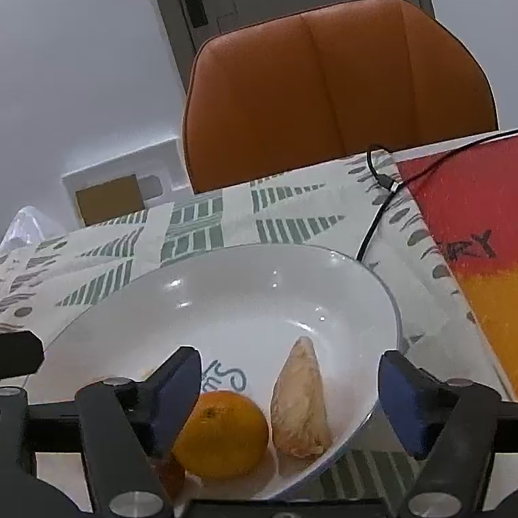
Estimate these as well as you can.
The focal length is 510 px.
Compared to 1 centimeter, is the pale peeled fruit at pixel (300, 425) wider?
=> Yes.
Say which is nearer to the lens: the pale peeled fruit at pixel (300, 425) or the white plate. Answer in a sentence.
=> The closer one is the pale peeled fruit.
